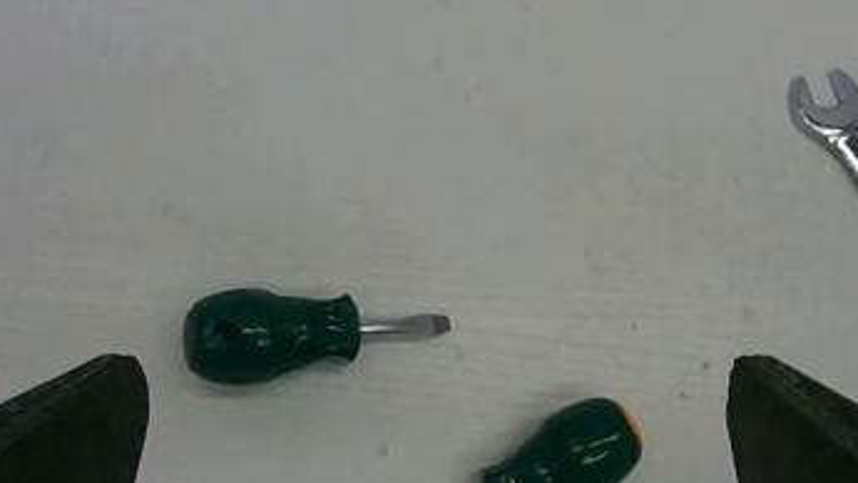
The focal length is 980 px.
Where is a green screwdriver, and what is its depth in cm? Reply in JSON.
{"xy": [247, 337], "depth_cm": 32.4}
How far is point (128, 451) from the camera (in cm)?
14.5
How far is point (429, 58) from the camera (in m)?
0.390
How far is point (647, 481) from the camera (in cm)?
37.3
